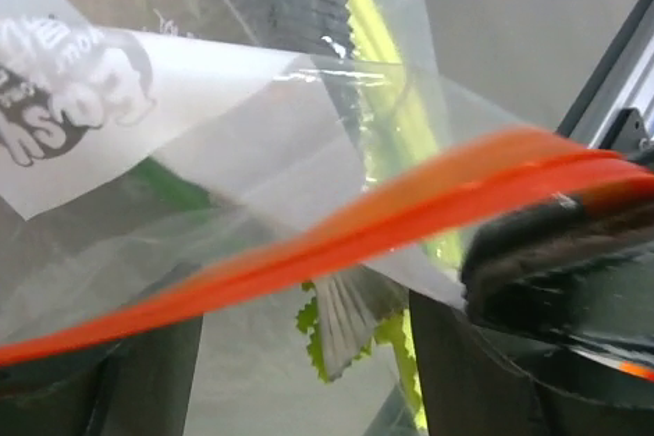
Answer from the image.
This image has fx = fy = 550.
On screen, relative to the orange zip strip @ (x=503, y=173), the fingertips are lower.
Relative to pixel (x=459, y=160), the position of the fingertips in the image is lower.
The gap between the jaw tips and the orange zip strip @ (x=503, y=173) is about 8.8 cm.
